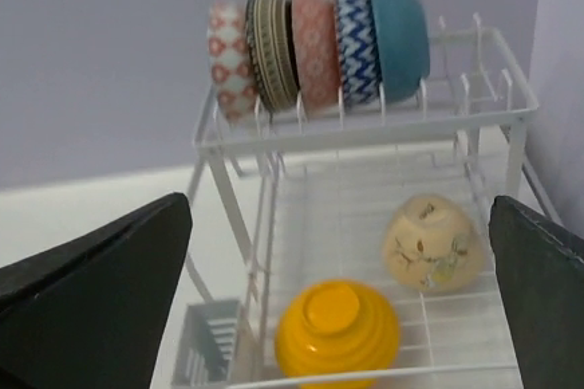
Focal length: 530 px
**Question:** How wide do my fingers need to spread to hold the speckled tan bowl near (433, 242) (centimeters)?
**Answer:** 10.8 centimeters

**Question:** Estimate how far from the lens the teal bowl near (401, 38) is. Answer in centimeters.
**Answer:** 44.9 centimeters

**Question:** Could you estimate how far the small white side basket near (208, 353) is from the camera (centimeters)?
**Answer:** 49.6 centimeters

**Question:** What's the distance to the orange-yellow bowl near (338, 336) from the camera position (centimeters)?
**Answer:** 48.2 centimeters

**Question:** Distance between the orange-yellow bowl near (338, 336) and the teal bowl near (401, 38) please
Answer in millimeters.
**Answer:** 273 millimeters

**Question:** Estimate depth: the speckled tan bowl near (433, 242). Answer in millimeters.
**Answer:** 546 millimeters

